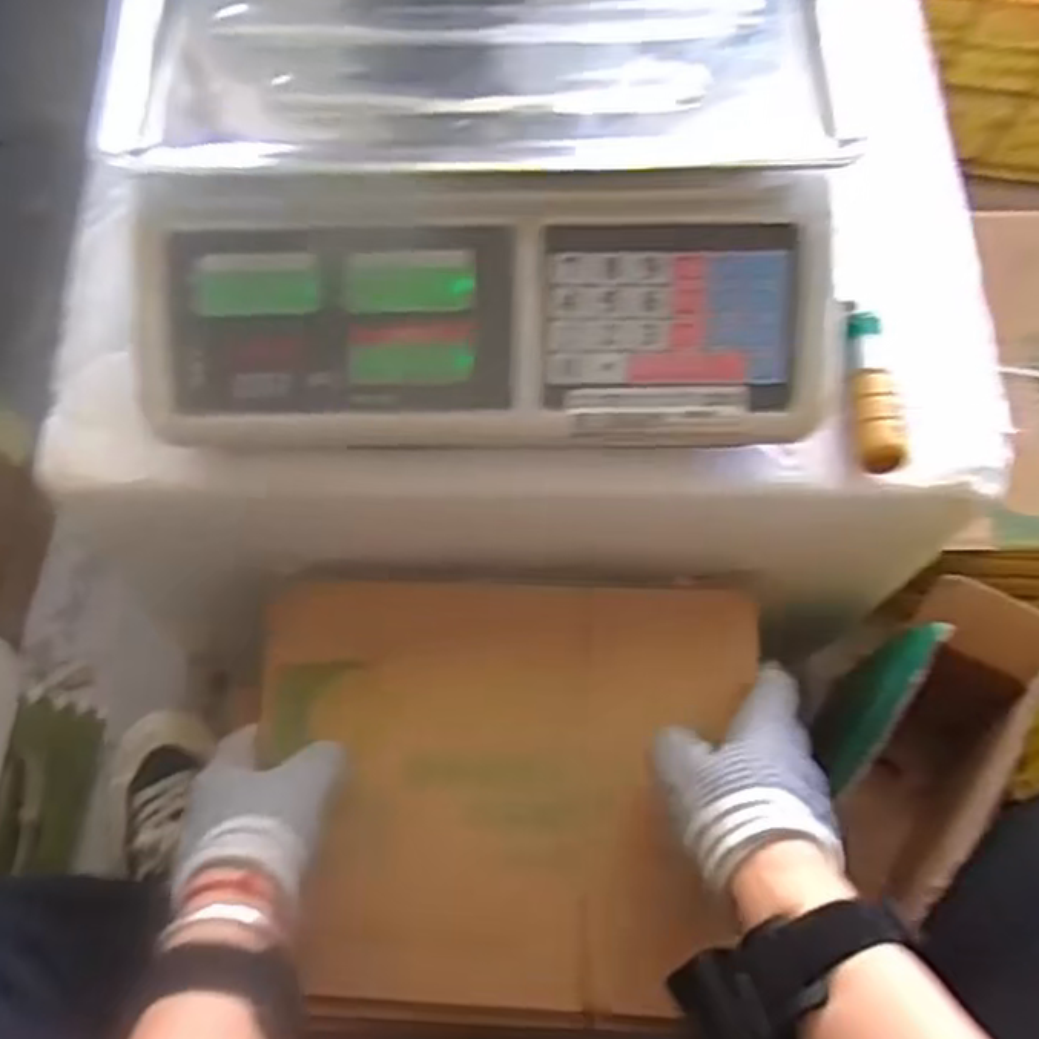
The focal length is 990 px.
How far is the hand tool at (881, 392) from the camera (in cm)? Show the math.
Opposite edges: (863, 310), (884, 474)
True size parallel to the image plane ≈ 8.3 cm
Size in pixels = √((884 - 863)² + (474 - 310)²) = 165 px
Distance = focal length · true size / size in pixels = 990 · 8.3 / 165 = 49.8 cm
